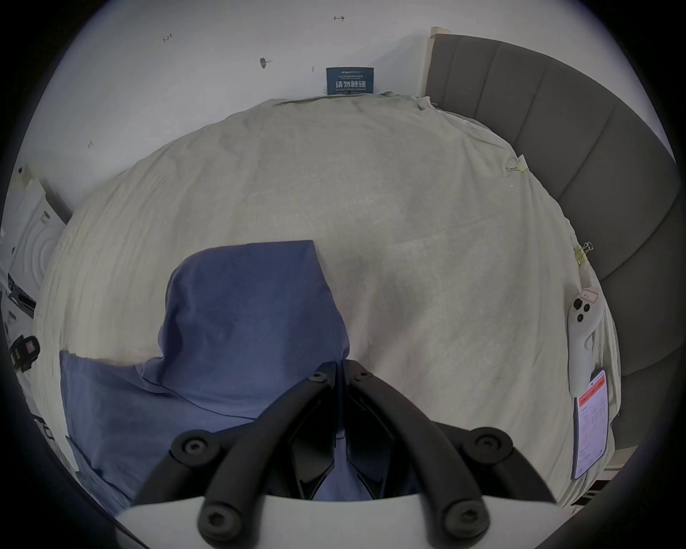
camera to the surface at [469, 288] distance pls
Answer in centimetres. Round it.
roughly 17 centimetres

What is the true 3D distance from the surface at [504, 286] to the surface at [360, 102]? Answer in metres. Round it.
roughly 0.61 metres

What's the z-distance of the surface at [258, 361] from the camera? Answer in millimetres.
roughly 137 millimetres

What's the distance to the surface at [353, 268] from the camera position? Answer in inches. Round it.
roughly 7 inches

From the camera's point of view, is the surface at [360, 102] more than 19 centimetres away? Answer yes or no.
yes

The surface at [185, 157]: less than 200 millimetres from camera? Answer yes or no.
no

